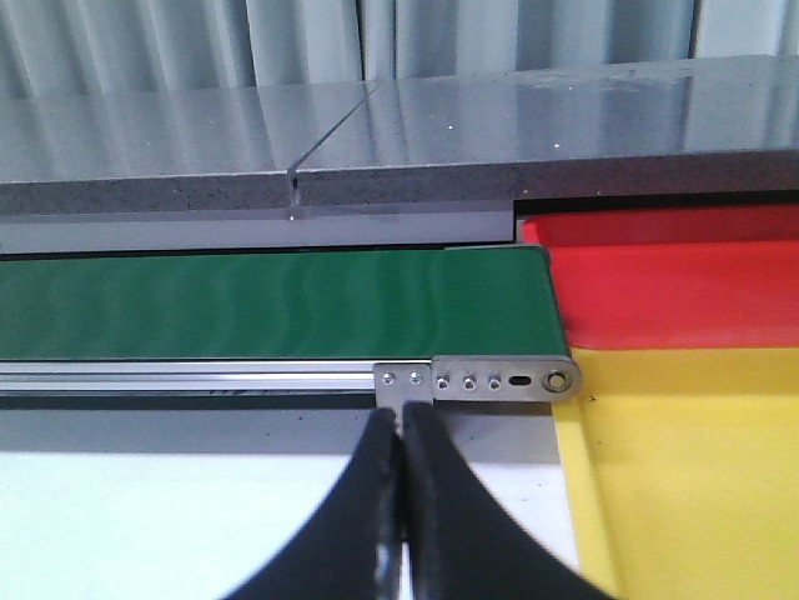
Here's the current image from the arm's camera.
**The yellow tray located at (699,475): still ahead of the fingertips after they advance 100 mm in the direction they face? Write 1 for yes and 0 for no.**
1

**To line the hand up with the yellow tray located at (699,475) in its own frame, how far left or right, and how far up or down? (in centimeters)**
Right 16.1 cm, then down 14.4 cm

